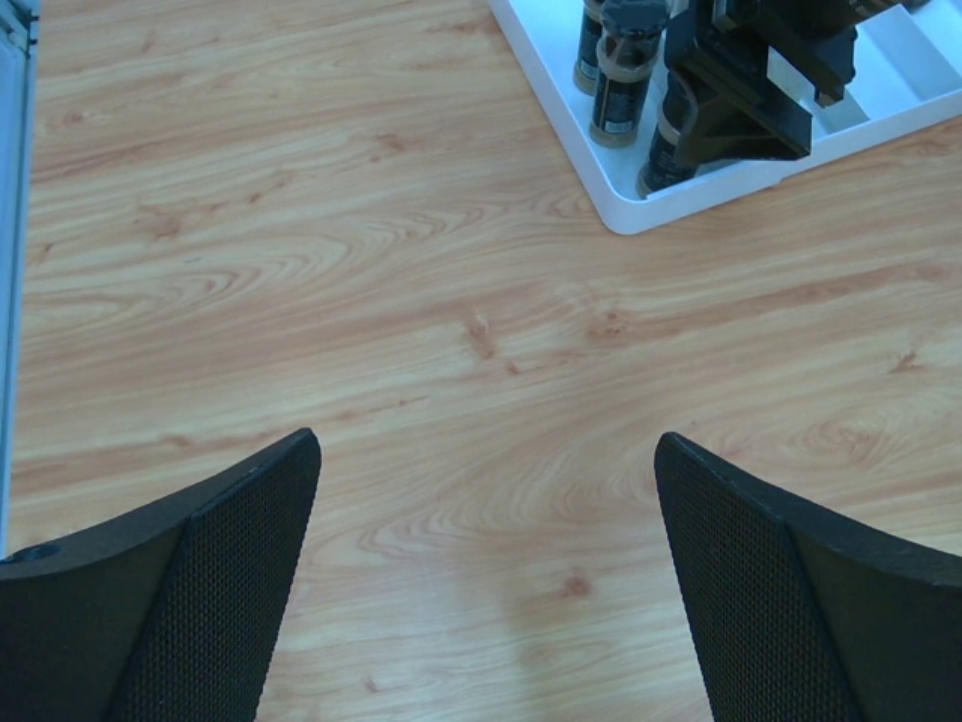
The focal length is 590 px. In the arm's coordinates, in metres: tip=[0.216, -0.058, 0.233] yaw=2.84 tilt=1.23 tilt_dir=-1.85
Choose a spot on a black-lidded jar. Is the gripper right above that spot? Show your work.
Black-lidded jar: pixel (629, 44)
Going straight down, the gripper lands at: (508, 530)
Gap right in the picture ≈ 0.078 m
Gap up in the picture ≈ 0.276 m
Picture right, in the arm's axes = (cos(yaw), sin(yaw)) = (cos(2.84), sin(2.84)) = (-0.955, 0.297)
Picture up, in the arm's axes = (-sin(yaw), cos(yaw)) = (-0.297, -0.955)
Move = gap right × picture right + gap up × picture up = 0.078 × (-0.955, 0.297) + 0.276 × (-0.297, -0.955) = (-0.156, -0.240) m
Target = tip + move = (0.216, -0.058) + (-0.156, -0.240) = (0.060, -0.298) m
Length of the move = √((-0.156)² + (-0.240)²) = 0.286 m
Lined up (within 0.02 m)? 0.286 ≥ 0.02, so no
